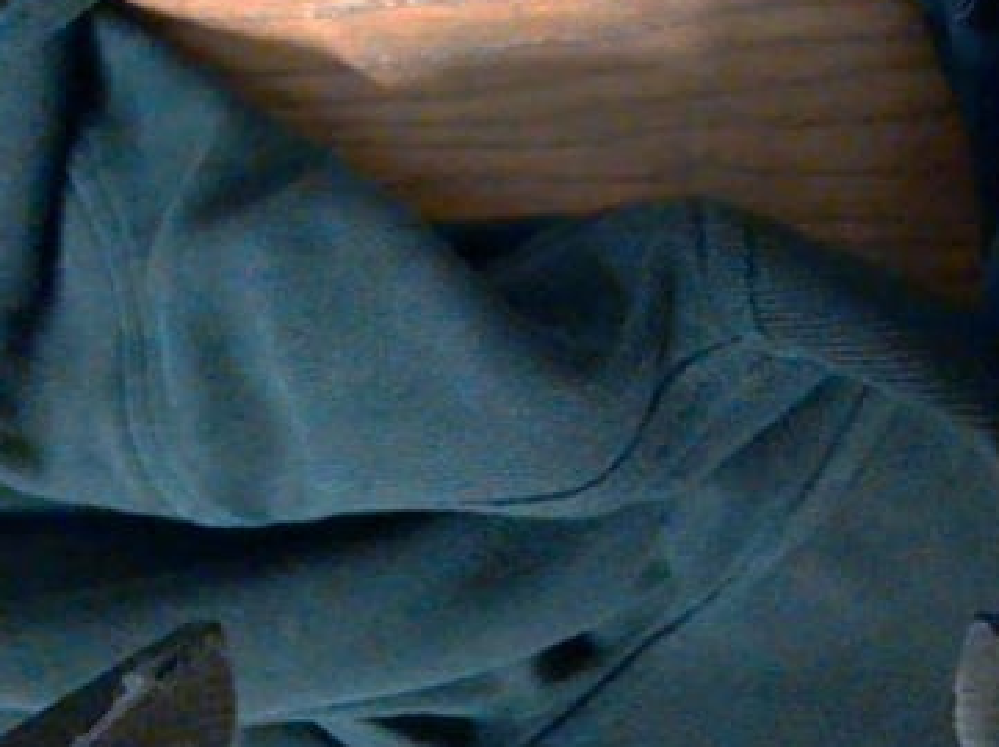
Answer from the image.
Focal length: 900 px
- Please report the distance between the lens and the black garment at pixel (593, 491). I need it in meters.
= 0.174
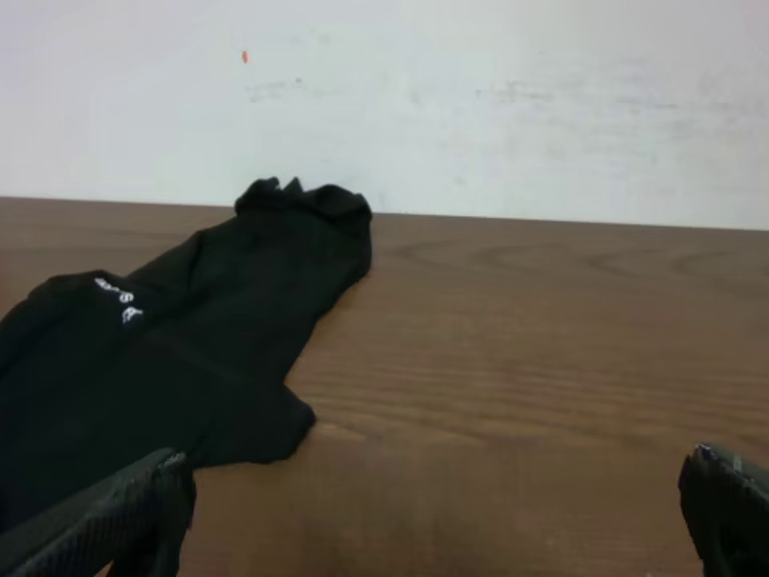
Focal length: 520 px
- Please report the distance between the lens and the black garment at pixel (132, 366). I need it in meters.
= 0.344
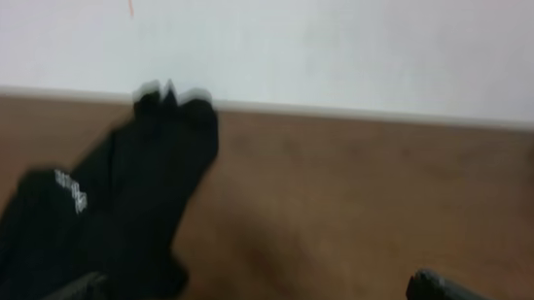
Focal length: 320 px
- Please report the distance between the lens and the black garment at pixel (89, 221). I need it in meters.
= 0.389
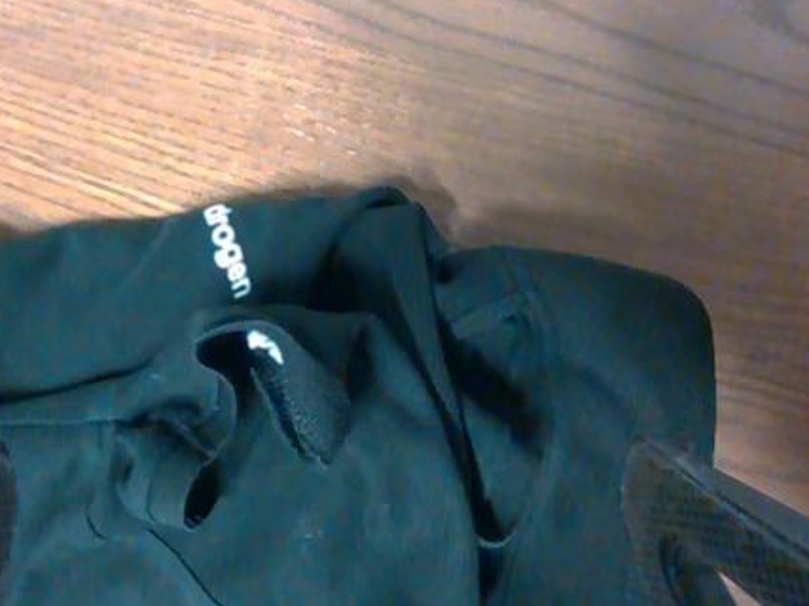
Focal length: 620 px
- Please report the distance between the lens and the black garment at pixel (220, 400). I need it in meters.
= 0.231
